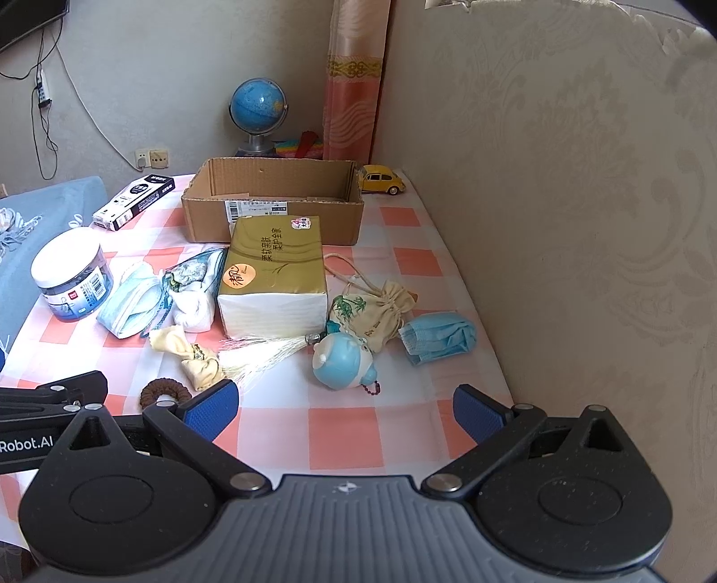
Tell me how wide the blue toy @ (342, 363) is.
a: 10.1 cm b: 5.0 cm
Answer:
b
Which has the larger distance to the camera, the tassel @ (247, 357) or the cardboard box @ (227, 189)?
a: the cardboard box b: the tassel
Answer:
a
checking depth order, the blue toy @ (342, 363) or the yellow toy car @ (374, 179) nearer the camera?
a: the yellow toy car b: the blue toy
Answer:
b
